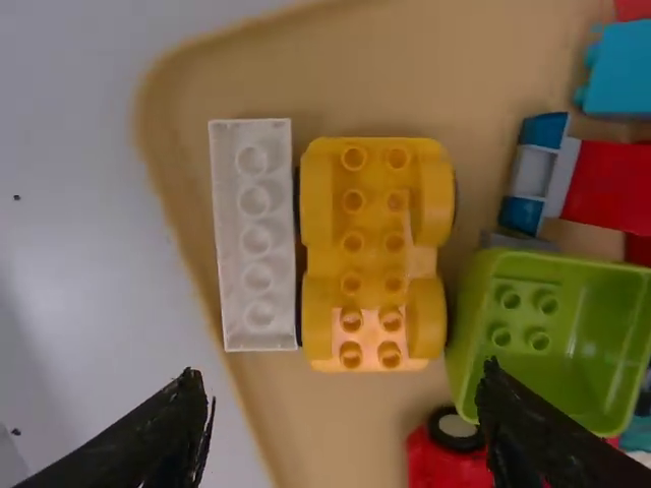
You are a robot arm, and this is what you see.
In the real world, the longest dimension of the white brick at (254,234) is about 3.8 inches.
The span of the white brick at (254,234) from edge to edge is 1.3 inches.
